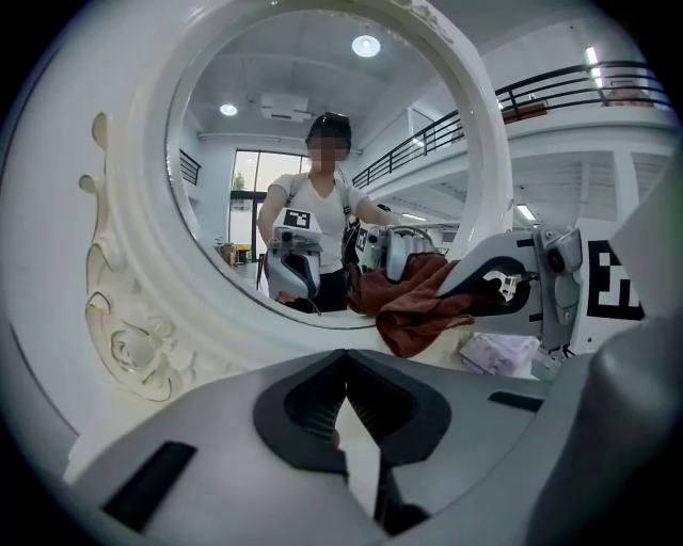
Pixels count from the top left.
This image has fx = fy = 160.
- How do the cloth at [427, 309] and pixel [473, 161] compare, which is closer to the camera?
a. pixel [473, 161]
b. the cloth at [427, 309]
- b
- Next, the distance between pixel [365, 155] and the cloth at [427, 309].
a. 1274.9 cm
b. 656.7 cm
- b
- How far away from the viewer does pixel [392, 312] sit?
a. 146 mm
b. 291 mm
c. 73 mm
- a
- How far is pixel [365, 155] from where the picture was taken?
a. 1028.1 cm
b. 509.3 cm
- b
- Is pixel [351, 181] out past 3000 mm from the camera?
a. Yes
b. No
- a
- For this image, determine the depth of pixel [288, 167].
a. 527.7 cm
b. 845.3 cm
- a
